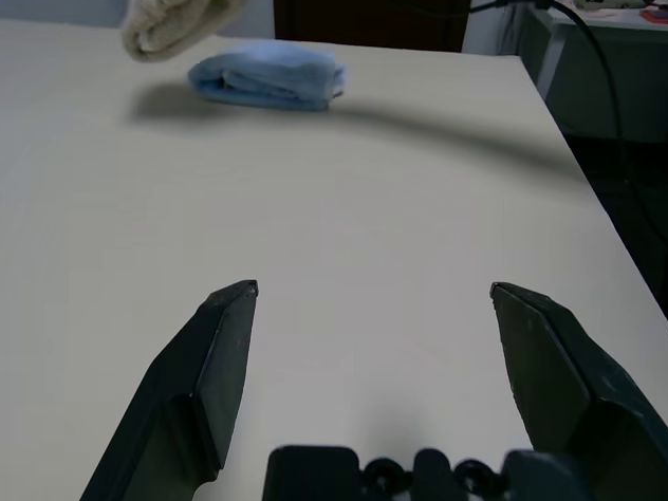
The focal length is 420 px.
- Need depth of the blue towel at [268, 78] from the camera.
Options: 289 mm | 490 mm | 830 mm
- 490 mm
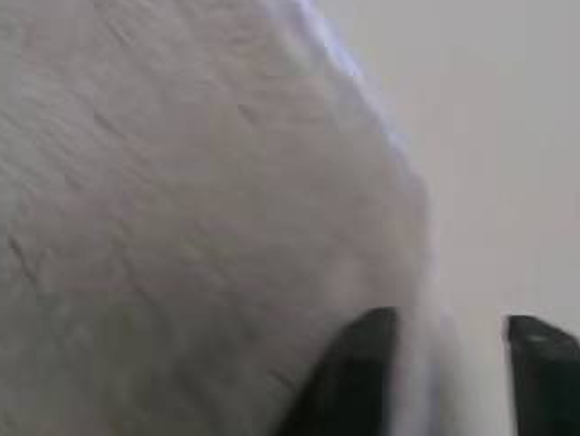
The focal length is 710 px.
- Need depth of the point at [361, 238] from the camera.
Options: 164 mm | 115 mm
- 164 mm
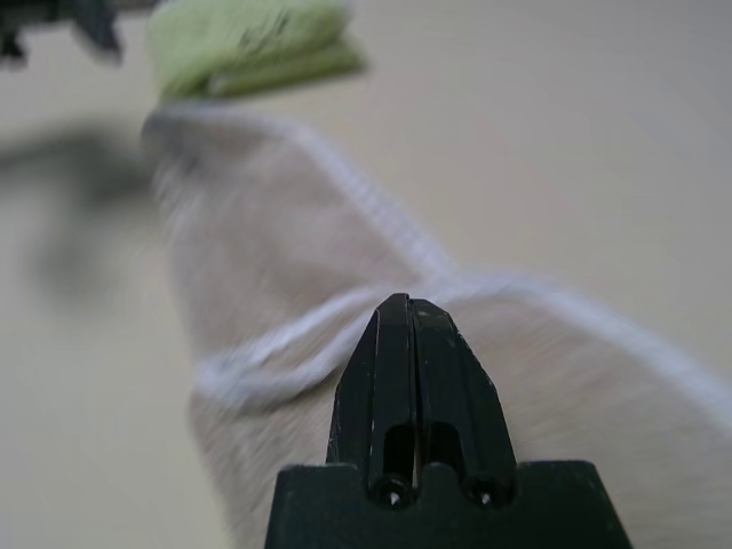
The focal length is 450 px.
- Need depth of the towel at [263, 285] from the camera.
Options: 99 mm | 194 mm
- 194 mm
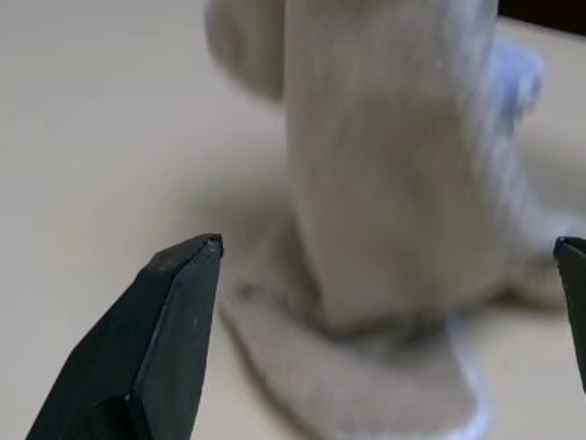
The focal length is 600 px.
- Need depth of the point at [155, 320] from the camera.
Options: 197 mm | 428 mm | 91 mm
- 91 mm
